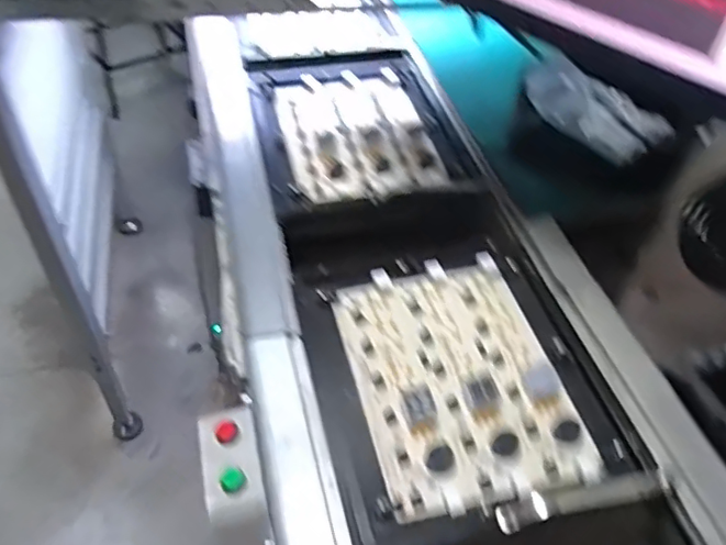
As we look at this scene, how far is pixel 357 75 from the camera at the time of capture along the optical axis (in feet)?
2.693

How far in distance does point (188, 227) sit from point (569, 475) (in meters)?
1.370

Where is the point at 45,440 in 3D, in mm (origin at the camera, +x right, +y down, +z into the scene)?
(-668, 354, 1262)

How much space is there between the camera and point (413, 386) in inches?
19.47

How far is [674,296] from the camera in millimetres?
535

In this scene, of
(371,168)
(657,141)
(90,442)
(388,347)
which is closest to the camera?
(388,347)

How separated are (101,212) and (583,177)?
2.907 feet

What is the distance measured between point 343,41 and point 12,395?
106.5cm

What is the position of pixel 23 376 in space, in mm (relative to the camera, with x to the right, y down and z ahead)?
(-775, 238, 1376)

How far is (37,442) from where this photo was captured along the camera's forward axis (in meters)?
1.240

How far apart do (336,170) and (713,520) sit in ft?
1.566

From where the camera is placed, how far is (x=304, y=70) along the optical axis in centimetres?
82.0

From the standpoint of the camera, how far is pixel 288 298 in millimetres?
542

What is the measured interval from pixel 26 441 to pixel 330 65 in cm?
99.3

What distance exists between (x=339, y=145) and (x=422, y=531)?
0.445m

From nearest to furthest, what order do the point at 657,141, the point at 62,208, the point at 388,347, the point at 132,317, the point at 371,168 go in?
1. the point at 388,347
2. the point at 657,141
3. the point at 371,168
4. the point at 62,208
5. the point at 132,317

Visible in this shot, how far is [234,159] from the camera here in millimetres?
669

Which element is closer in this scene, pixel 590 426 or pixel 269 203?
pixel 590 426

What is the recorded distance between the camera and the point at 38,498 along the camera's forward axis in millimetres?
1159

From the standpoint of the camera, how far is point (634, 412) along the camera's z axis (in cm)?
47.6

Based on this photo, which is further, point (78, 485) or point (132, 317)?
point (132, 317)

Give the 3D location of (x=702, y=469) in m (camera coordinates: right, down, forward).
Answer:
(0.246, 0.143, 0.436)

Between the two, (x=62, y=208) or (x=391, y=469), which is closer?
(x=391, y=469)
